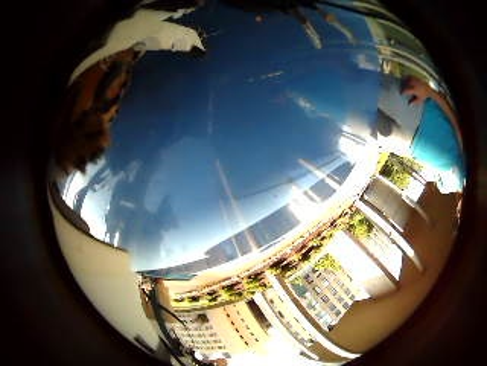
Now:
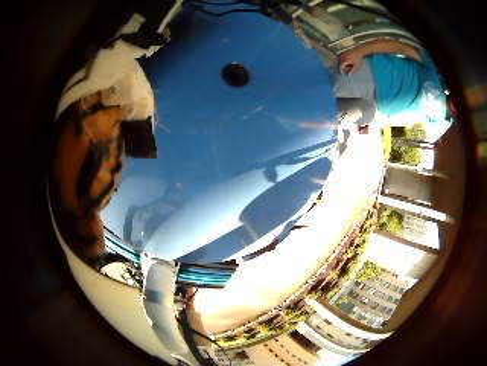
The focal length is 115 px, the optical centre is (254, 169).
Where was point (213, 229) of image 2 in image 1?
[172, 257]
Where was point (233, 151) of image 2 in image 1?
[197, 171]
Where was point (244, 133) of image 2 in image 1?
[232, 127]
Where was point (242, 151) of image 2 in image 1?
[220, 171]
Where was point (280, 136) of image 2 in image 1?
[308, 143]
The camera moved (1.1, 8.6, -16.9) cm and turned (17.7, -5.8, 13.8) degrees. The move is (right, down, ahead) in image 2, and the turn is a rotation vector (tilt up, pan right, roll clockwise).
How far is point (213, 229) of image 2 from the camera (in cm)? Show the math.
In image 1: (172, 257)
Lens distortion: too large to triangulate
Depth ≈ 27.2 cm
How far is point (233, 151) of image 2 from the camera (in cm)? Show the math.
In image 1: (197, 171)
Lens distortion: small
Without the rotation = (197, 171) rotated by (-17.7, 5.8, -13.8) degrees = (214, 220)
Shift in y = 220 − 151 = 69 px
Pixels from centre = 220 − 169 = 51 px
Depth = (focal length × move down − pixels from centre × move ahead) / shift = (115 × 8.6 − 51 × (-16.9)) / 69 = (989 − (-861.9)) / 69 = 1850.9 / 69 = 26.8 cm
